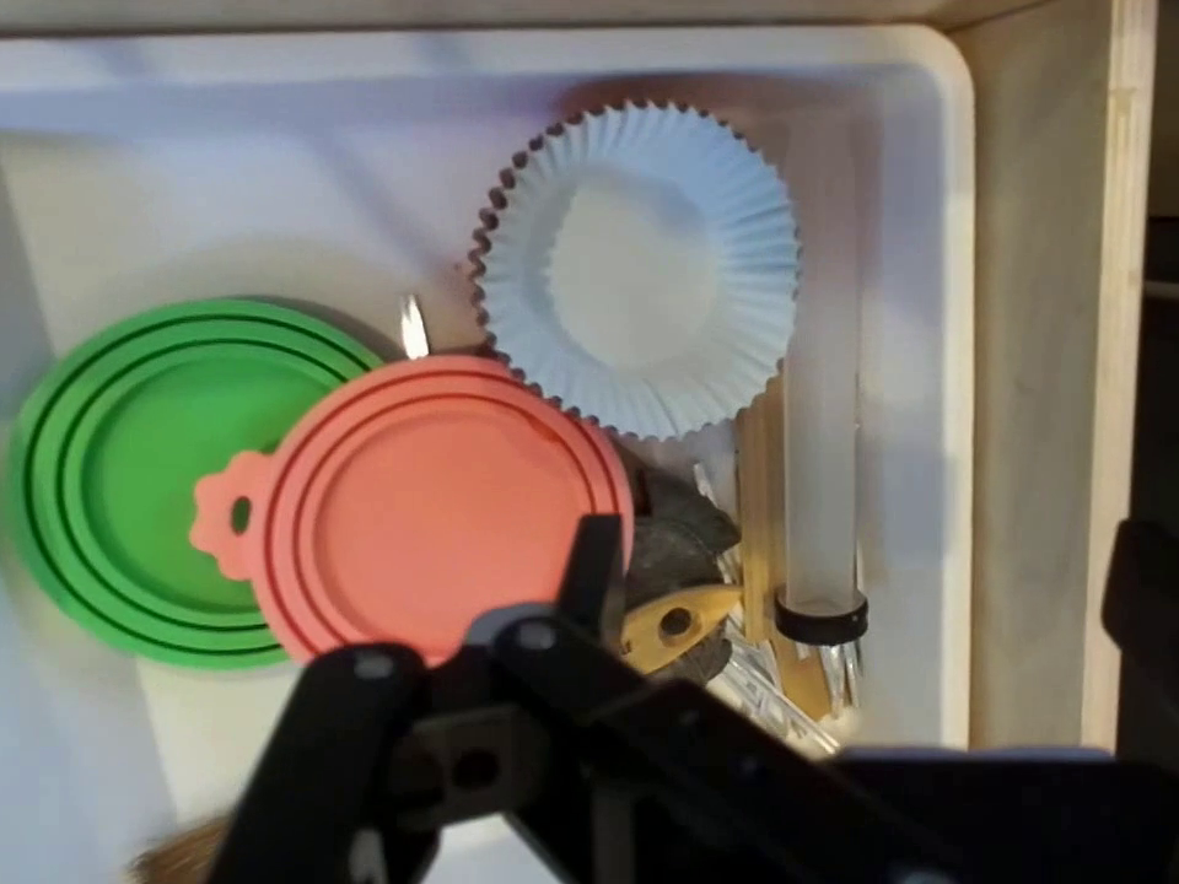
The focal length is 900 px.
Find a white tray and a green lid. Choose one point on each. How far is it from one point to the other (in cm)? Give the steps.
White tray: at (139, 173), depth: about 20.5 cm
Green lid: at (193, 382), depth: about 21.7 cm
Gap across the image: about 4.7 cm
Depth gap = 21.7 - 20.5 = 1.2 cm
Straight-line distance = sqrt(gap across the image^2 + depth gap^2) = sqrt(4.7^2 + 1.2^2) = 4.9 cm
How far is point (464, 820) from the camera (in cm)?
11.6
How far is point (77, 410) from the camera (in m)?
0.207
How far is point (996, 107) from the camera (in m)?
0.216
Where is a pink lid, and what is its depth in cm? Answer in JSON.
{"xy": [423, 492], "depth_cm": 23.0}
